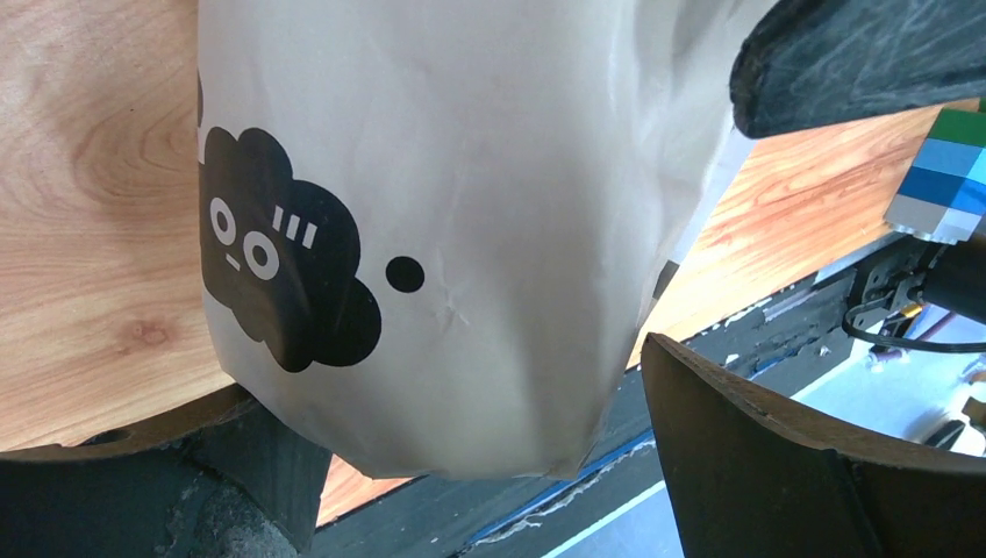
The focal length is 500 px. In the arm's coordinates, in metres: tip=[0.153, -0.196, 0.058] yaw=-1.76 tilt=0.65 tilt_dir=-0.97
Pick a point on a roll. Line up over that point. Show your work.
Roll: pixel (465, 209)
Where the gripper would land: (432, 276)
Offset right in the picture ≈ -0.032 m (as if seen from straight overhead; perspective puts the point's pixel right of the landing spot)
Offset up in the picture ≈ 0.059 m
Picture right, in the arm's axes = (cos(yaw), sin(yaw)) = (cos(-1.76), sin(-1.76)) = (-0.188, -0.982)
Picture up, in the arm's axes = (-sin(yaw), cos(yaw)) = (0.982, -0.188)
Move = offset right × picture right + offset up × picture up = -0.032 × (-0.188, -0.982) + 0.059 × (0.982, -0.188) = (0.064, 0.020) m
New position = tip + move = (0.153, -0.196) + (0.064, 0.020) = (0.217, -0.176) m
Length of the move = √(0.064² + 0.020²) = 0.067 m
Lined up already (within 0.02 m)? 0.067 ≥ 0.02, so no
